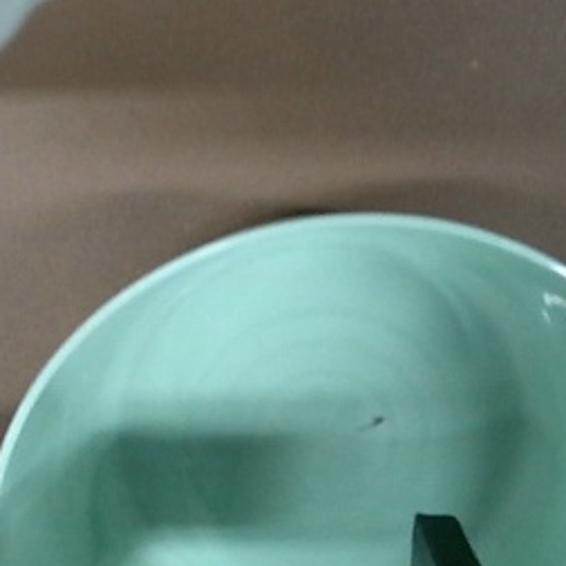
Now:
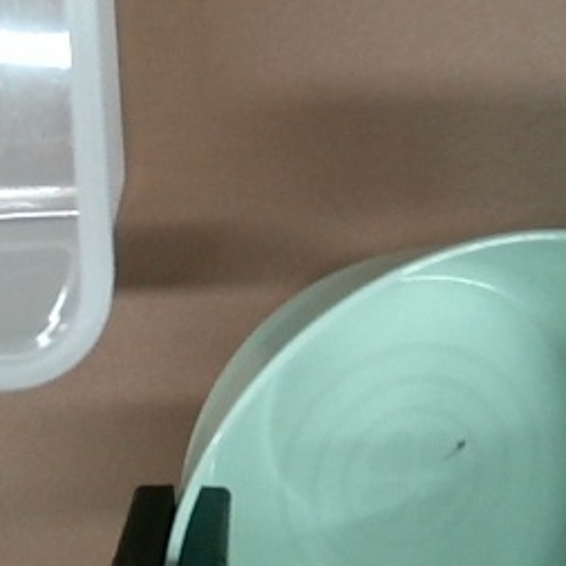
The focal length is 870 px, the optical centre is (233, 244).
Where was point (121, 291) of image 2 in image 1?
[98, 90]
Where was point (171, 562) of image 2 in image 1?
on the gripper
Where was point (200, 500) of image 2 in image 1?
on the gripper
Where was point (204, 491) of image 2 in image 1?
on the gripper
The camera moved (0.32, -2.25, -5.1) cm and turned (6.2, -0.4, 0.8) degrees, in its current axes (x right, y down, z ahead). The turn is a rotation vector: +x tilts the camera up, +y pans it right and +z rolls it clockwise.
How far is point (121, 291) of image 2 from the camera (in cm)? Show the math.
Match in image 1: (98, 90)
Lens distortion: small
With the camera's turn undone = (98, 90) rotated by (-6.2, 0.4, -0.8) degrees = (104, 188)
Shift in y = 188 − 291 = -103 px
Pixels from centre = 188 − 244 = -56 px
Depth = (focal length × move down − pixels from centre × move ahead) ÷ shift = (870 × (-2.25) − (-56) × (-5.1)) ÷ (-103) = (-1957.5 − 285.6) ÷ (-103) = -2243.1 ÷ (-103) = 21.8 cm
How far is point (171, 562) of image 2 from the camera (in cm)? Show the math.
Match in image 1: it moves with the camera, so can't triangulate
Depth ≈ 13.3 cm
